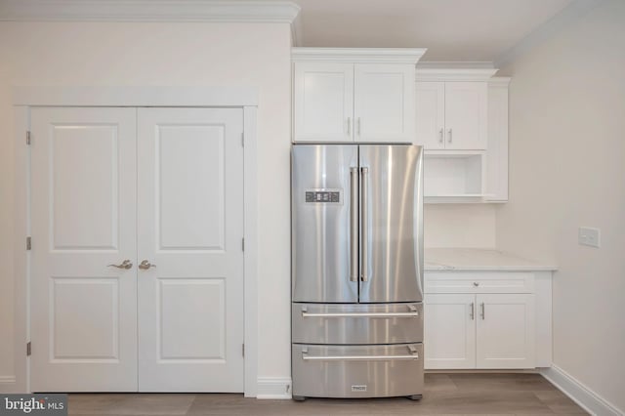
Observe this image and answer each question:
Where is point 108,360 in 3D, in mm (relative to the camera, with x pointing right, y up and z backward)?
(-1444, -1084, -2422)

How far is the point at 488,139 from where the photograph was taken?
10.2ft

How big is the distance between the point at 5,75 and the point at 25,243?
3.86 ft

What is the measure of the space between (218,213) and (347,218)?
909mm

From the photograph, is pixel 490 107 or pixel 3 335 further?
pixel 490 107

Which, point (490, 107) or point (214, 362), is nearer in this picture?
point (214, 362)

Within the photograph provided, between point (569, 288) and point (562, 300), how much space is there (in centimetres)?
13

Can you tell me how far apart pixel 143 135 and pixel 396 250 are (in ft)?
6.38

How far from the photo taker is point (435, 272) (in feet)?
8.73

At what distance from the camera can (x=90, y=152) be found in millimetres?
2406

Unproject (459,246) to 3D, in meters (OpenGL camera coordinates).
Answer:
(1.48, -0.39, -3.43)

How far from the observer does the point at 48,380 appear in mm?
2408

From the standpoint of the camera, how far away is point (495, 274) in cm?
265

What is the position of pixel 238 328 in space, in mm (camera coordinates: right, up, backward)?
(-523, -856, -2424)

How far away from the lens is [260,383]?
2.42m

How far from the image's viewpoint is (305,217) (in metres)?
2.33

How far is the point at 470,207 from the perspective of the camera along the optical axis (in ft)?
11.2

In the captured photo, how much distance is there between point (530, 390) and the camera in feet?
8.28

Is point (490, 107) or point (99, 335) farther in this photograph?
point (490, 107)

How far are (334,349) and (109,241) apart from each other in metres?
1.75

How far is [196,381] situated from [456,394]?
1870mm
